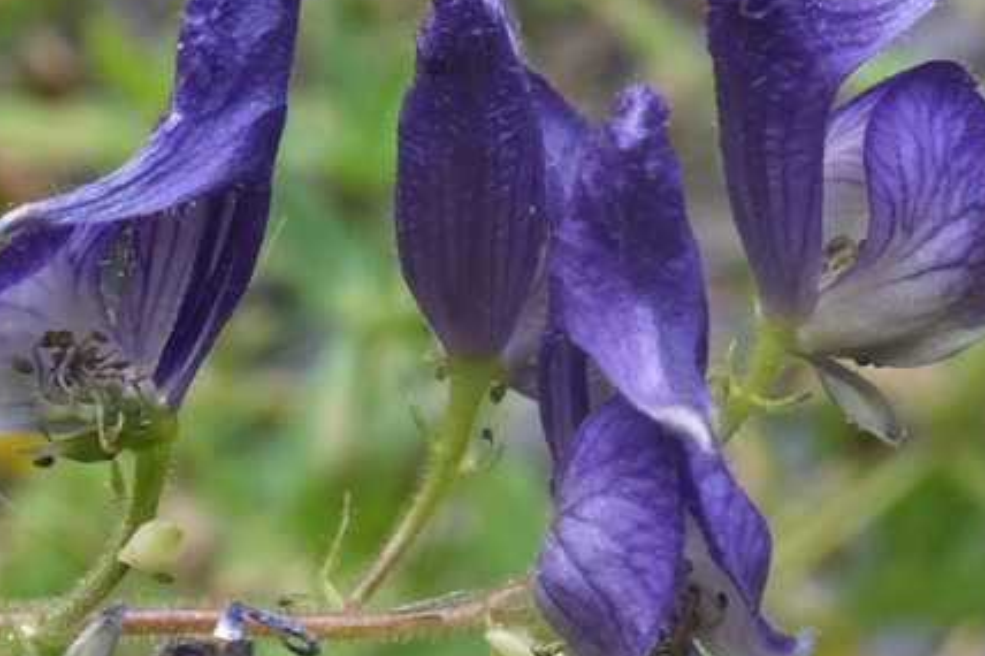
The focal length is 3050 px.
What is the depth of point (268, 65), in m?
0.151
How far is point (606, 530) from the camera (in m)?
0.142
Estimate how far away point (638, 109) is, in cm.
14.2
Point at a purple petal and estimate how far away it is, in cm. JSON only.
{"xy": [790, 86], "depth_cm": 15.3}
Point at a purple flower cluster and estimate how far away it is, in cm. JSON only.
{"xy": [539, 263], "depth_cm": 15.6}
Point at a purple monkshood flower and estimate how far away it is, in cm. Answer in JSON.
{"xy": [643, 454], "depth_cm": 14.2}
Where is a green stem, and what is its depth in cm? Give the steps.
Position in the image: (436, 470)
Opposite edges: (355, 611), (493, 357)
Apparent size = sqrt((493 - 355)^2 + (611 - 357)^2) = 289 px
Physical size: about 1.5 cm
Distance from the camera = focal length * physical size / apparent size = 3050 * 1.5 / 289 = 15.8 cm
